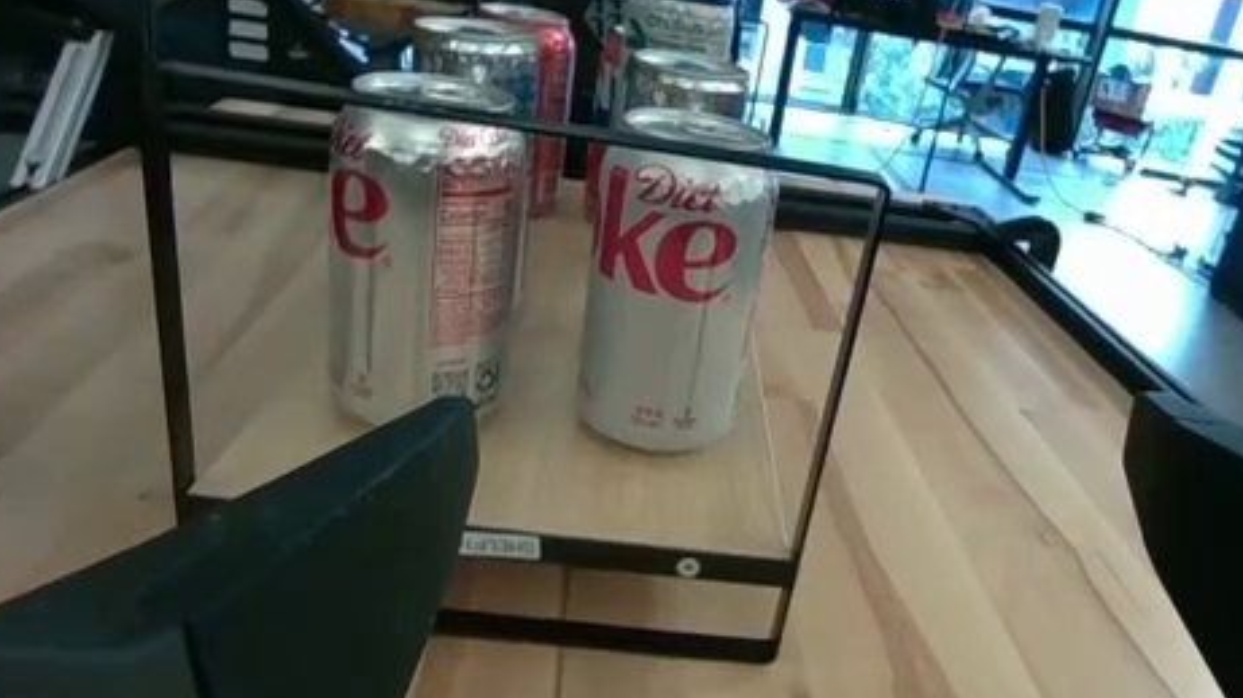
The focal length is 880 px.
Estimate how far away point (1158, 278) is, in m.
4.258
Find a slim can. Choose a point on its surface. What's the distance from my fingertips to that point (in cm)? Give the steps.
Where the fingertips would meet: at (820, 450), depth ≈ 10.9 cm
Slim can: at (430, 176), depth ≈ 28.2 cm
Ahead = object depth - fingertip depth = 28.2 - 10.9 = 17.3 cm
Right of the fingertips ≈ -10.8 cm
Down from the fingertips ≈ -5.8 cm
Total distance = √(ahead² + right² + down²) = √(17.3² + (-10.8)² + (-5.8)²) = 21.2 cm
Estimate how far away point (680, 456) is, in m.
0.344
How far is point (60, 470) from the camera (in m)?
0.328
